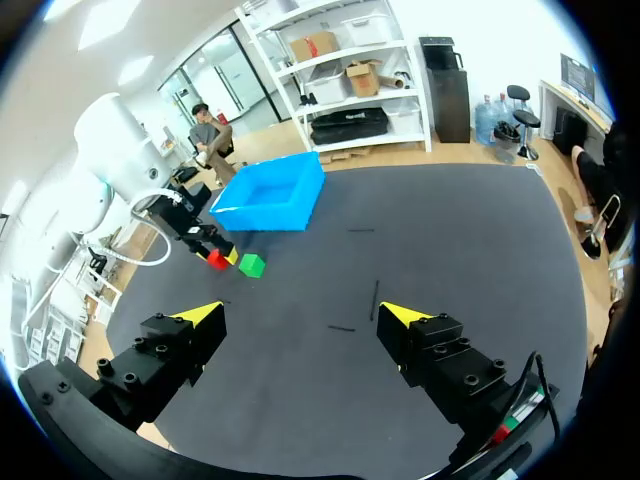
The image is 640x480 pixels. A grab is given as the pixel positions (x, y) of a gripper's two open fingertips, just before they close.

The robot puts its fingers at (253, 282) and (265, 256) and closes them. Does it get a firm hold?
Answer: Yes

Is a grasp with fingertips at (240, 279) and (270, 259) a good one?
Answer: Yes

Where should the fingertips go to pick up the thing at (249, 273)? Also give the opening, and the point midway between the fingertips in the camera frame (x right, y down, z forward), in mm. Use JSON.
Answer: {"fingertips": [[245, 287], [263, 251]], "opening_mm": 76, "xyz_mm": [-96, 64, 368]}

